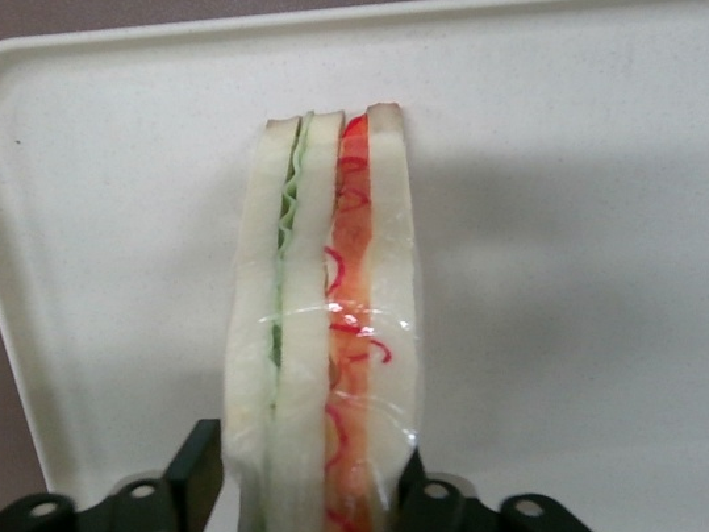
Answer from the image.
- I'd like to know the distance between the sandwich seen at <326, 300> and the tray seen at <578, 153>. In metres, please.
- about 0.110 m
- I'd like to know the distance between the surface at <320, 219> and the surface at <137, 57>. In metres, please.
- about 0.092 m
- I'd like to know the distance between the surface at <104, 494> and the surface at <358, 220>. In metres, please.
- about 0.179 m
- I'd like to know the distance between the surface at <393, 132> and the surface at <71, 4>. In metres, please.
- about 0.118 m
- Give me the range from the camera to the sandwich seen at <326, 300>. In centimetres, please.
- about 13.1 cm
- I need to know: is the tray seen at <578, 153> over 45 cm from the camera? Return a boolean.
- false
